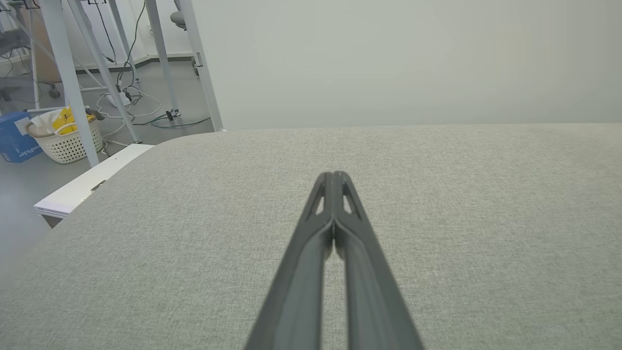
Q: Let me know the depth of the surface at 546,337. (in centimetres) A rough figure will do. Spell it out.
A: eighteen centimetres
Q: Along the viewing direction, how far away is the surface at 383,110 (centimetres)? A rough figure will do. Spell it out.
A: seventy centimetres
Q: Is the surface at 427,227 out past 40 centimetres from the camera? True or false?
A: false
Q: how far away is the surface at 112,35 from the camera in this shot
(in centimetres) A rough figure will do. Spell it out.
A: two hundred twenty-one centimetres
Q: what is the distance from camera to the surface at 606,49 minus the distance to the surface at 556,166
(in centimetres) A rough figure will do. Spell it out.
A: twenty-two centimetres
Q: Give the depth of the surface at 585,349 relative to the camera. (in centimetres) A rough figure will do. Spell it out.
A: seventeen centimetres
